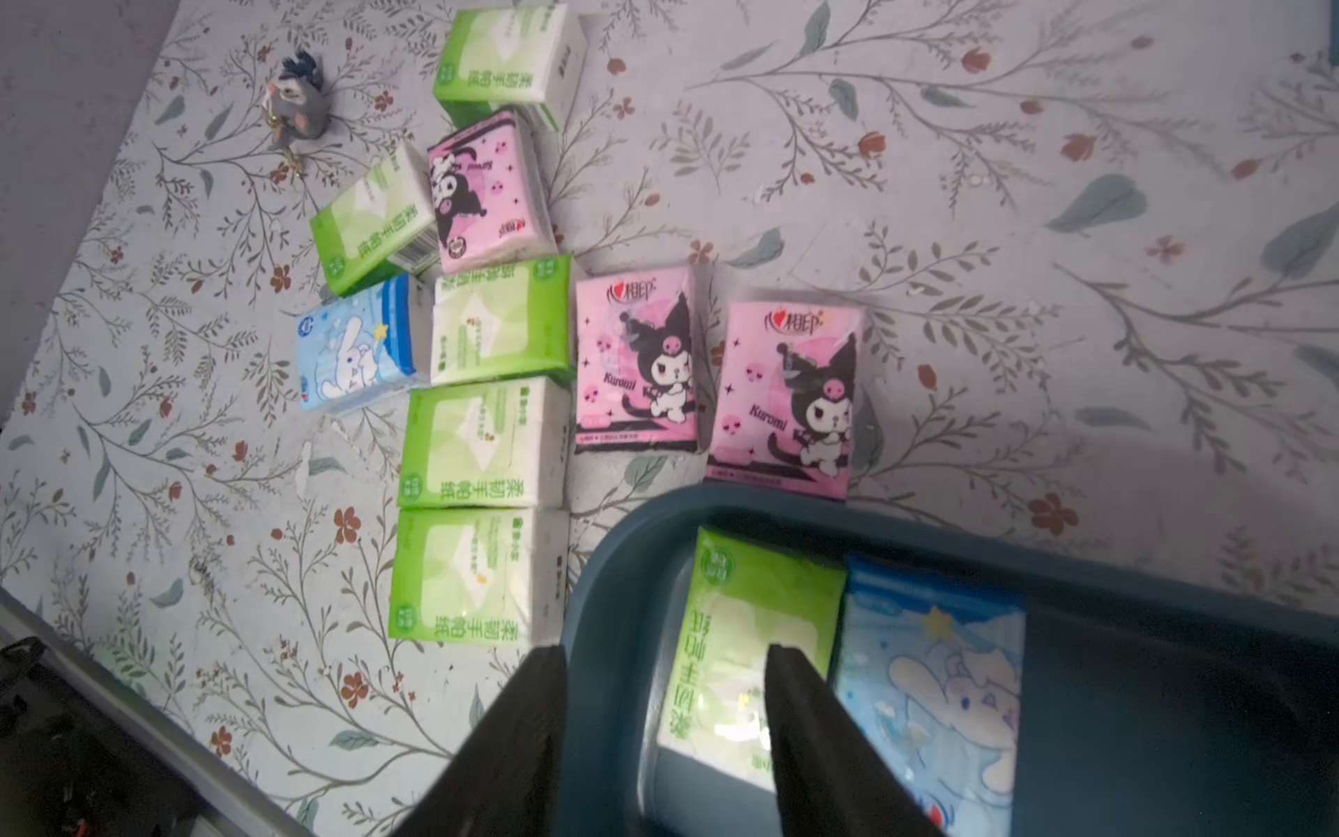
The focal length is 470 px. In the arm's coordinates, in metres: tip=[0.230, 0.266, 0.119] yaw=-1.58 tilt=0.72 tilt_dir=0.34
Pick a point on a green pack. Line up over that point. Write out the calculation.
Green pack: pixel (764, 597)
Where the gripper would land: (725, 611)
Error right in the picture ≈ 0.014 m
Error up in the picture ≈ 0.004 m
Picture right, in the arm's axes = (cos(yaw), sin(yaw)) = (cos(-1.58), sin(-1.58)) = (-0.009, -1.000)
Picture up, in the arm's axes = (-sin(yaw), cos(yaw)) = (1.000, -0.009)
Move = error right × picture right + error up × picture up = 0.014 × (-0.009, -1.000) + 0.004 × (1.000, -0.009) = (0.004, -0.014) m
Target = tip + move = (0.230, 0.266) + (0.004, -0.014) = (0.234, 0.252) m
Distance to move = √(0.004² + (-0.014)²) = 0.015 m
Lined up before the move (within 0.02 m)? 0.015 < 0.02, so yes
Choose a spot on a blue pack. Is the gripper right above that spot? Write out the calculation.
Blue pack: pixel (365, 338)
Where the gripper would land: (725, 611)
Error right in the picture ≈ -0.183 m
Error up in the picture ≈ 0.111 m
Picture right, in the arm's axes = (cos(yaw), sin(yaw)) = (cos(-1.58), sin(-1.58)) = (-0.009, -1.000)
Picture up, in the arm's axes = (-sin(yaw), cos(yaw)) = (1.000, -0.009)
Move = error right × picture right + error up × picture up = -0.183 × (-0.009, -1.000) + 0.111 × (1.000, -0.009) = (0.113, 0.182) m
Target = tip + move = (0.230, 0.266) + (0.113, 0.182) = (0.343, 0.448) m
Distance to move = √(0.113² + 0.182²) = 0.214 m
Lined up (within 0.02 m)? 0.214 ≥ 0.02, so no
